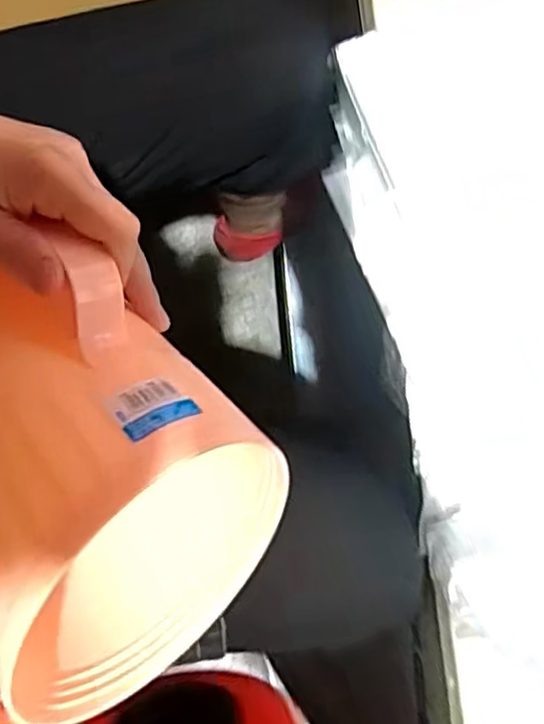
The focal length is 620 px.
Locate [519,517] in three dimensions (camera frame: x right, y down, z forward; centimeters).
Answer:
(14.2, 7.8, 45.8)

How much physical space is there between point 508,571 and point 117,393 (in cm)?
29.6

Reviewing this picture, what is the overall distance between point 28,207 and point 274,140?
25.0cm

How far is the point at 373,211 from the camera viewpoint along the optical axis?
433mm

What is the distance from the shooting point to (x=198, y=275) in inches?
41.22

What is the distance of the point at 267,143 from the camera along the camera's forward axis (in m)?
0.461

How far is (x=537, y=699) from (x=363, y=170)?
0.332 m

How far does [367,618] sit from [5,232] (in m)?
0.339

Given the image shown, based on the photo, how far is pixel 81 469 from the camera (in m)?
0.235

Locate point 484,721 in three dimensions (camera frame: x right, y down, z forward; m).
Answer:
(0.115, 0.192, 0.484)

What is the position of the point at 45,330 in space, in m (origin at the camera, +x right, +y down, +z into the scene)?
(-0.102, -0.016, 0.275)

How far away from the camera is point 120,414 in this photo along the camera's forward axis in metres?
0.251

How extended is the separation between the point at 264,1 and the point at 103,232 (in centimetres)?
23.6

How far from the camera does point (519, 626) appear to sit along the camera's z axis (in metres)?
0.470

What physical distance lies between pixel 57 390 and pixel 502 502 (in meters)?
0.309

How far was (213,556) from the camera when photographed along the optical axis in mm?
339

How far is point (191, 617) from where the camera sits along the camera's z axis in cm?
33.9

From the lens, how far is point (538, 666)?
478 millimetres
